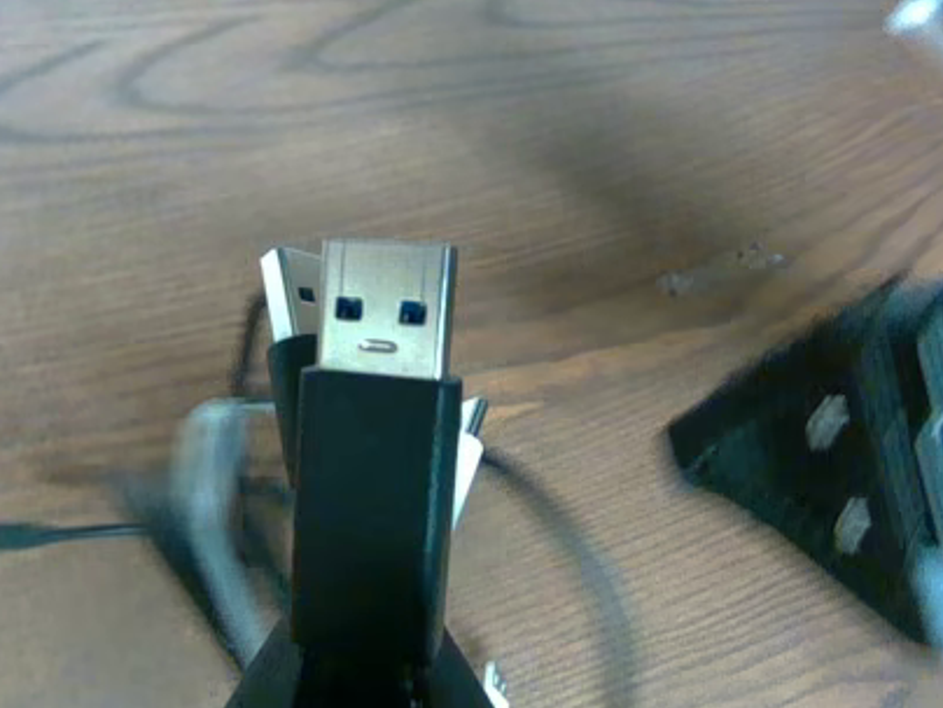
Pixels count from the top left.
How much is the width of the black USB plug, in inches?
0.7 inches
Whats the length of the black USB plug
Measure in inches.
1.9 inches
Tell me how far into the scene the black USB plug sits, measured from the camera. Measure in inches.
3.3 inches
